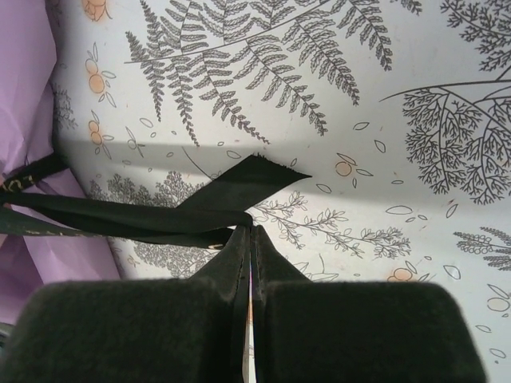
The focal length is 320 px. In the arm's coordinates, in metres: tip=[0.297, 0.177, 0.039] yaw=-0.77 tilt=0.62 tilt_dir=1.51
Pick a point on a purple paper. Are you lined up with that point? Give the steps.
Purple paper: at (21, 115)
Going straight down, the gripper lands at: (275, 206)
Error right in the image ≈ -0.151 m
Error up in the image ≈ 0.043 m
Image right, in the arm's axes = (cos(yaw), sin(yaw)) = (cos(-0.77), sin(-0.77)) = (0.718, -0.696)
Image up, in the arm's axes = (-sin(yaw), cos(yaw)) = (0.696, 0.718)
Move = error right × image right + error up × image up = -0.151 × (0.718, -0.696) + 0.043 × (0.696, 0.718) = (-0.078, 0.136) m
Goal = tip + move = (0.297, 0.177) + (-0.078, 0.136) = (0.219, 0.313) m
Distance to move = √((-0.078)² + 0.136²) = 0.157 m
Lined up (within 0.02 m)? 0.157 ≥ 0.02, so no
